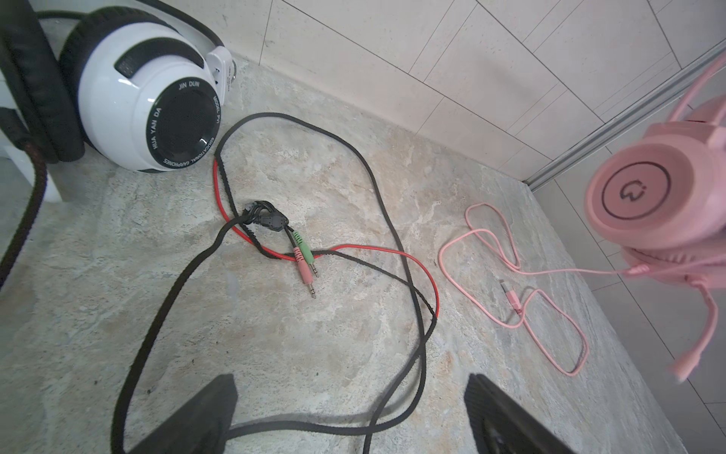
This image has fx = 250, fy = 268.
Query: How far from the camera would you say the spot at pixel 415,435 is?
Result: around 224 mm
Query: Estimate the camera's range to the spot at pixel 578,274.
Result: around 605 mm
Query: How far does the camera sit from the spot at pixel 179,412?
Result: around 72 mm
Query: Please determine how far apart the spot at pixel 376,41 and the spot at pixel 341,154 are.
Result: around 194 mm
